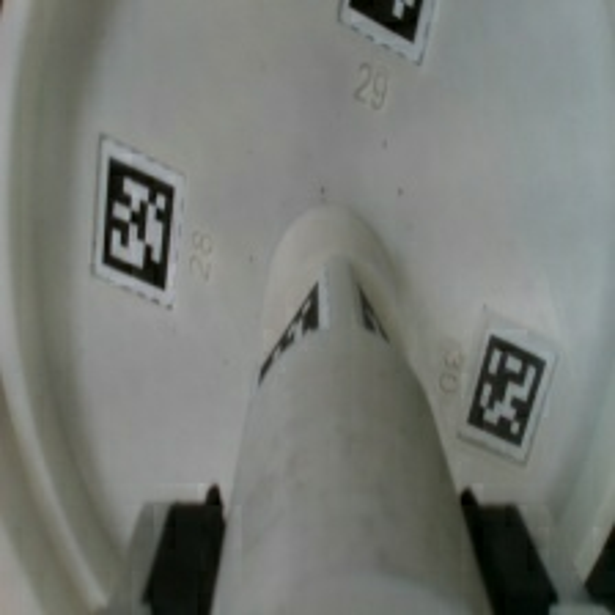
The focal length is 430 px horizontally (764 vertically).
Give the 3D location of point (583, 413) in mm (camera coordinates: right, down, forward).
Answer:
(95, 22, 152)

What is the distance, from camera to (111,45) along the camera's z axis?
12.6cm

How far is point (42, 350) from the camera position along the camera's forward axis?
0.14 m

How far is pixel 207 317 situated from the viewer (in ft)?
0.47

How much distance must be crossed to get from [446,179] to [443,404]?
45mm

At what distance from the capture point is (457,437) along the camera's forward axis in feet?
0.51

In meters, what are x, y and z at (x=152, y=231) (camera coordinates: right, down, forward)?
(-0.051, -0.013, 0.138)

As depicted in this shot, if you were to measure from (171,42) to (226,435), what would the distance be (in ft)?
0.24

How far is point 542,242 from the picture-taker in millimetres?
140

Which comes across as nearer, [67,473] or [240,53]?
[240,53]

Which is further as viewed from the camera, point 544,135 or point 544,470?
point 544,470

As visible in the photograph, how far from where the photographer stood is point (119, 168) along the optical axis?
0.13 metres

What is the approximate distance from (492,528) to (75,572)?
0.447 ft

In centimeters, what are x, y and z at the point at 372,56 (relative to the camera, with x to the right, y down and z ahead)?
(1.8, -4.1, 12.8)

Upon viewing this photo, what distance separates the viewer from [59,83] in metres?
0.13

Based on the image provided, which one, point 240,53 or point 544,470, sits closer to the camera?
point 240,53

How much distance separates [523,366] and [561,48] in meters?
0.06

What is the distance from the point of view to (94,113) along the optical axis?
130mm

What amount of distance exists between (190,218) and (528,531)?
104mm

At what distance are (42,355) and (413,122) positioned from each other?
0.13 metres

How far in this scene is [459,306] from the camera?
0.14 meters
